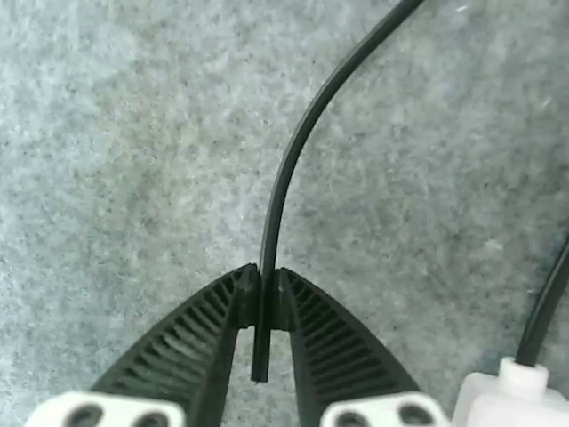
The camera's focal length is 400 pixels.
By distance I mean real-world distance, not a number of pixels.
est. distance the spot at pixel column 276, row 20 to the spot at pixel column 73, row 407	4.8 inches
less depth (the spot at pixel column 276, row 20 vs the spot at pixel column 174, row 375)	the spot at pixel column 174, row 375
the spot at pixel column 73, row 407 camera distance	2.8 inches
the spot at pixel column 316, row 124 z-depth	5.3 inches
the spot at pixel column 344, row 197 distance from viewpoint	5.4 inches
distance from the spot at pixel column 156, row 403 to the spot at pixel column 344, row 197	3.4 inches
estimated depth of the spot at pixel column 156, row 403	2.9 inches
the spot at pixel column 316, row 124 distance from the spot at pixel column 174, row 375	3.5 inches
